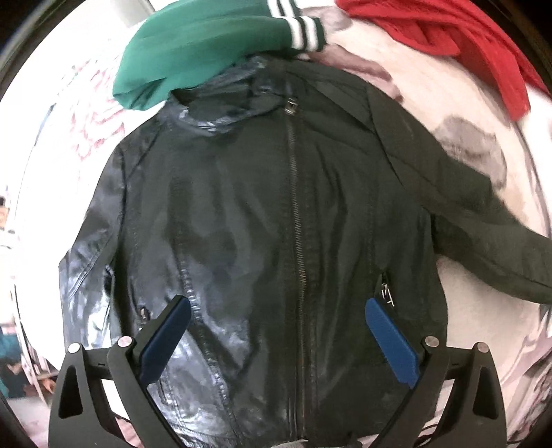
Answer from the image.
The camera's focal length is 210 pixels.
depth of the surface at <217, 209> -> 20.2 cm
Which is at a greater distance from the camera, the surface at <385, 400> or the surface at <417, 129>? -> the surface at <417, 129>
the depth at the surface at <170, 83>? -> 20.7 cm
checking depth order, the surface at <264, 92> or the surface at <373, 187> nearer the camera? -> the surface at <373, 187>
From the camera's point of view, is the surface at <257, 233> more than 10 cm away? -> yes
